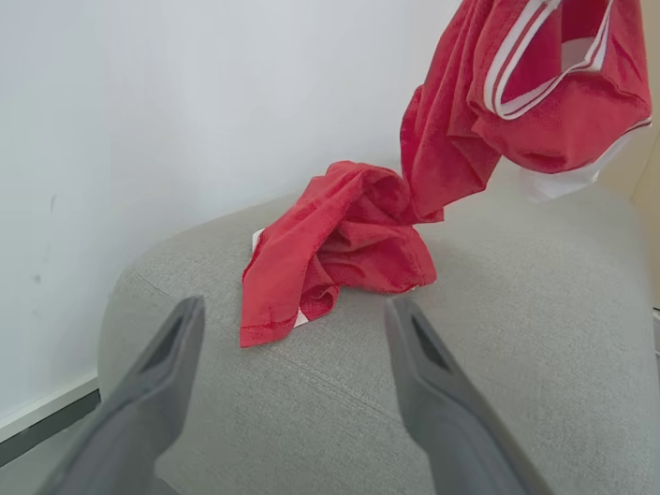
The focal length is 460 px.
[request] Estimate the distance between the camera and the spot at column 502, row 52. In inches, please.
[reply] Approx. 12.8 inches.
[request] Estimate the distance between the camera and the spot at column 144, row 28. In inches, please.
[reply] Approx. 21.7 inches.
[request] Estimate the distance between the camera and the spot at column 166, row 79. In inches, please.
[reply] Approx. 23.7 inches.
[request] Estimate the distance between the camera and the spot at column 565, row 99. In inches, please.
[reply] Approx. 13.0 inches.
